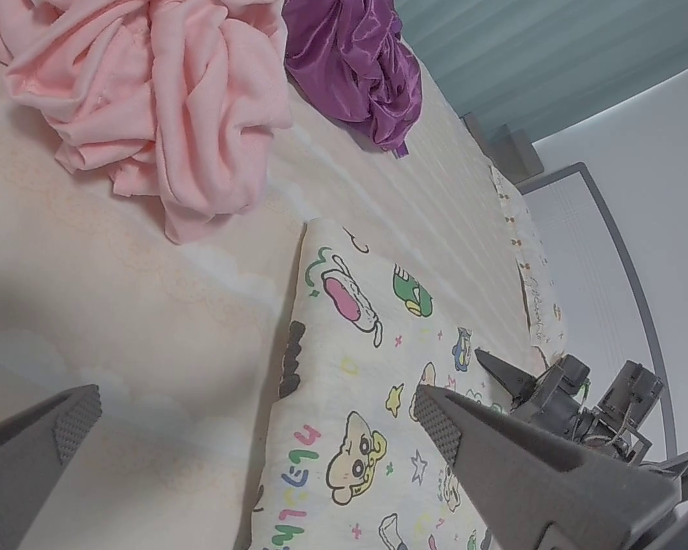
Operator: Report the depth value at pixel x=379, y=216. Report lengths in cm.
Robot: 33.8 centimeters
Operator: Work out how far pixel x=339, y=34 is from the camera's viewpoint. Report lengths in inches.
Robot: 9.5 inches
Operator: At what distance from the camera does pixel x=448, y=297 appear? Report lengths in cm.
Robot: 44.2 centimeters
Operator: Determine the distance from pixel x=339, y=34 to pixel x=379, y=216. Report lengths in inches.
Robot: 6.8 inches
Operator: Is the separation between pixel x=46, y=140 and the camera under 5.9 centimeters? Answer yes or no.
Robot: no
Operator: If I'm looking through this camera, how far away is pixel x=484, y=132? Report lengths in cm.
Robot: 183.3 centimeters
